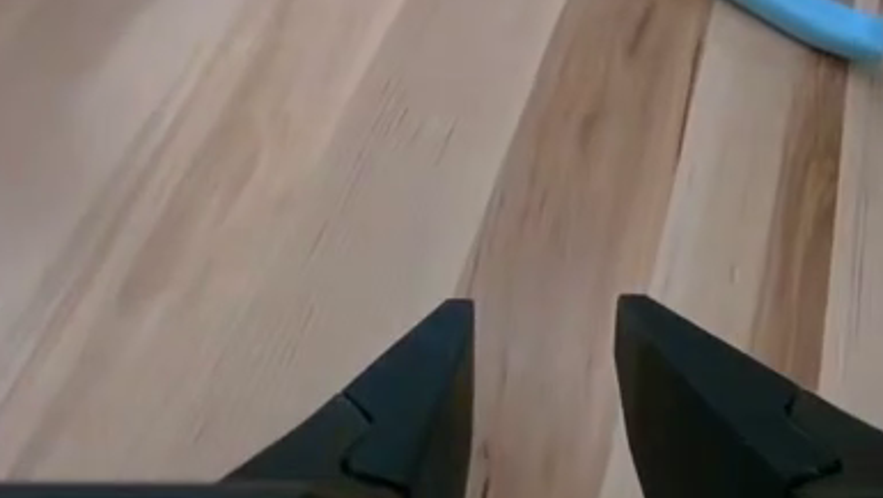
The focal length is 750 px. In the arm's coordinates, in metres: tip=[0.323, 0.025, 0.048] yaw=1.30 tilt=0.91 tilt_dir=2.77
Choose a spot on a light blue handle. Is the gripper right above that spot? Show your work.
Light blue handle: pixel (845, 33)
Spot straight below the gripper: (502, 436)
Offset right in the image ≈ 0.101 m
Offset up in the image ≈ 0.115 m
Image right, in the arm's axes = (cos(yaw), sin(yaw)) = (cos(1.30), sin(1.30)) = (0.267, 0.964)
Image up, in the arm's axes = (-sin(yaw), cos(yaw)) = (-0.964, 0.267)
Move = offset right · image right + offset up · image up = 0.101 · (0.267, 0.964) + 0.115 · (-0.964, 0.267) = (-0.084, 0.128) m
New position = tip + move = (0.323, 0.025) + (-0.084, 0.128) = (0.239, 0.153) m
Distance to move = √((-0.084)² + 0.128²) = 0.153 m
Lined up (within 0.02 m)? 0.153 ≥ 0.02, so no
